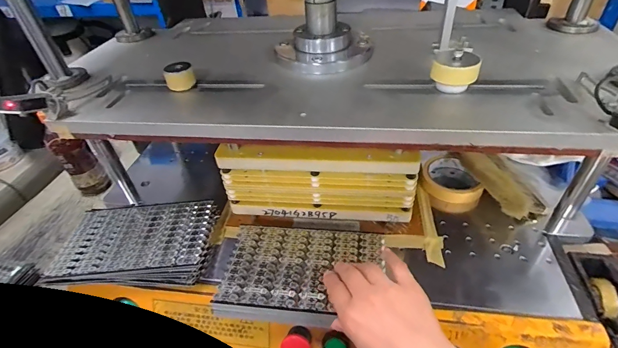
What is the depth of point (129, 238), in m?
0.45
